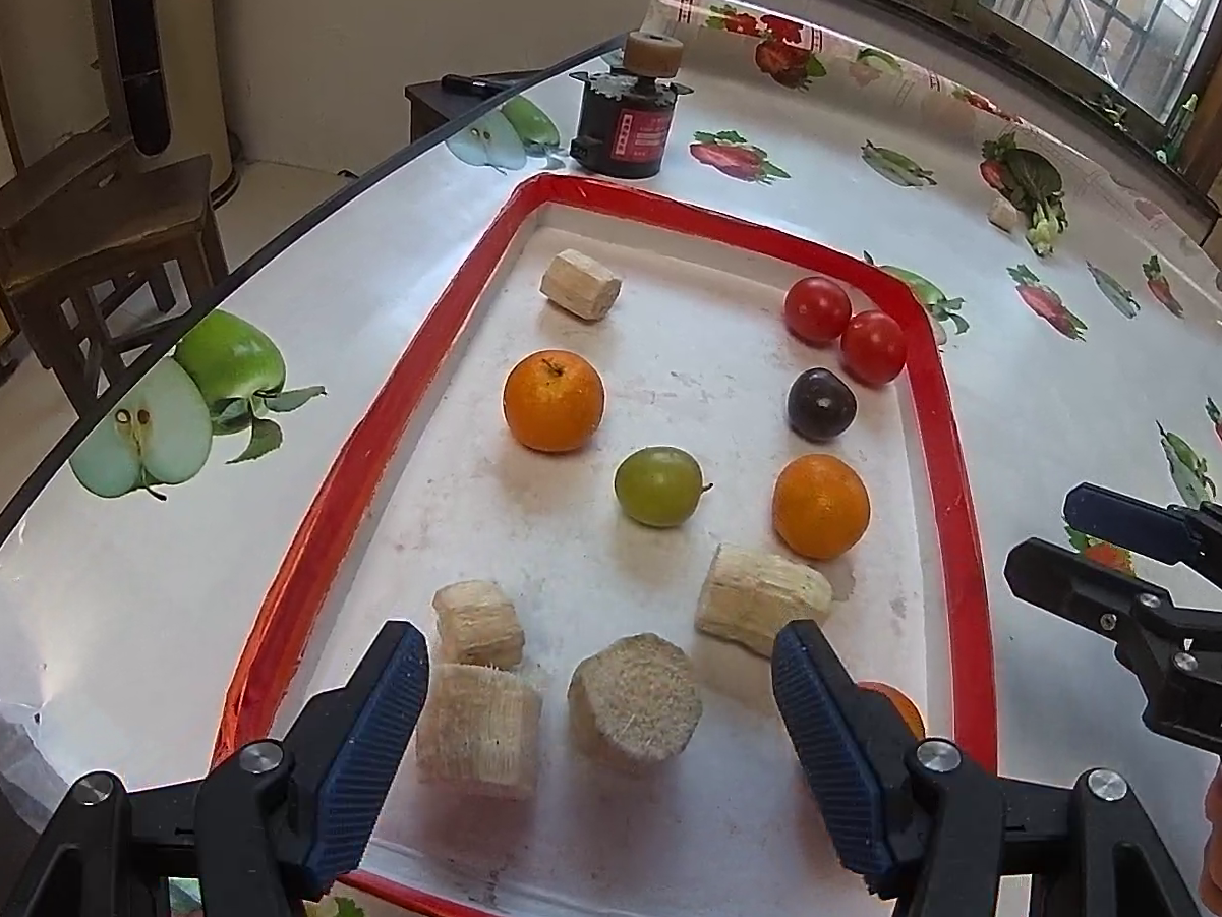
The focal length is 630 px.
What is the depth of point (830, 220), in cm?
37.3
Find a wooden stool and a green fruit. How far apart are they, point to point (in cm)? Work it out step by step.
Wooden stool: at (106, 227), depth ~ 71.4 cm
Green fruit: at (655, 486), depth ~ 19.3 cm
Offset across the image ~ 88.7 cm
Depth offset = 71.4 - 19.3 = 52.1 cm
Total distance = sqrt(offset across the image**2 + depth offset**2) = sqrt(88.7**2 + 52.1**2) = 102.9 cm
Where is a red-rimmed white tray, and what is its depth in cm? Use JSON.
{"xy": [965, 502], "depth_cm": 20.2}
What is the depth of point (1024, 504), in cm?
24.6
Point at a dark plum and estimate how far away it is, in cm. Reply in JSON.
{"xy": [822, 404], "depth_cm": 22.9}
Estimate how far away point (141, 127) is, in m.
1.194
